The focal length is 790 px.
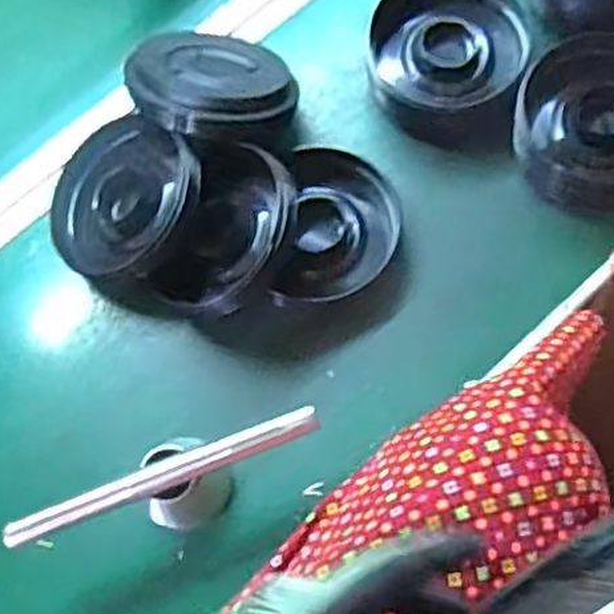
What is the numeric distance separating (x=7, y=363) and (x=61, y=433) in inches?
2.71

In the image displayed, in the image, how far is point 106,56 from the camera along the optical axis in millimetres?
687

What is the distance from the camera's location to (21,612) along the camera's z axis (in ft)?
1.768

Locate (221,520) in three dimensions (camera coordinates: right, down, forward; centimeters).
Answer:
(-5.8, 14.9, 54.3)

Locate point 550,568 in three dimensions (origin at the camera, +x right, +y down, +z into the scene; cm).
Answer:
(9.4, 10.1, 29.0)

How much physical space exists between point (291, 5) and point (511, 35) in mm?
190

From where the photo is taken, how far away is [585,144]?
59.2 centimetres

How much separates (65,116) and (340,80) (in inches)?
8.81

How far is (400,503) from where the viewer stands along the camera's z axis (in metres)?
0.425

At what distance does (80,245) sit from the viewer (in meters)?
0.617

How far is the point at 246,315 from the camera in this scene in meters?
0.602

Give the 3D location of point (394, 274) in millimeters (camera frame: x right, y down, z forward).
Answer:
(67, -23, 596)

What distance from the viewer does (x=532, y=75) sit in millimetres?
590

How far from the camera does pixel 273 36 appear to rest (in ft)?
2.245

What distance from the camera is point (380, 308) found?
23.58 inches

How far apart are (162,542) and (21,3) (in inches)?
18.23
